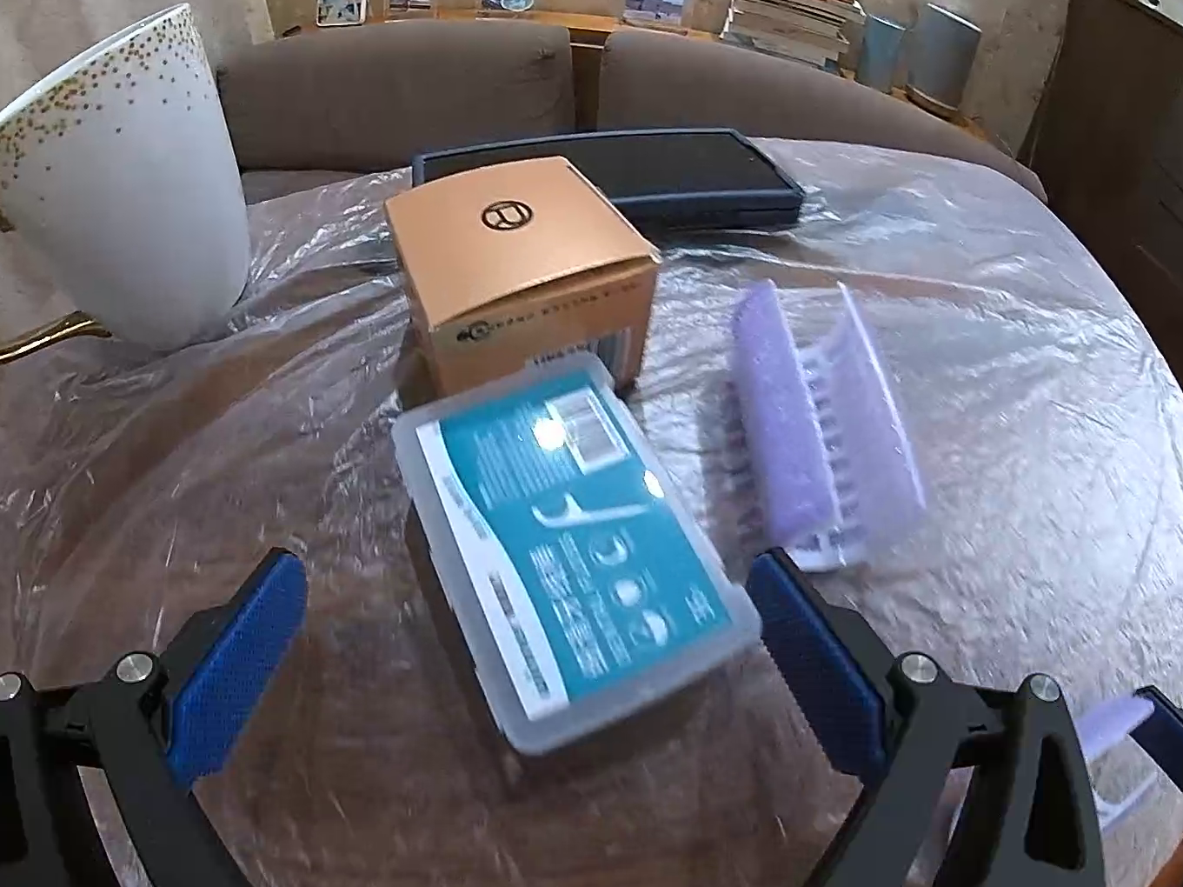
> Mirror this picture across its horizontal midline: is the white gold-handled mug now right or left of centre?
left
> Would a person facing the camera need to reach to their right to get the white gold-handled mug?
yes
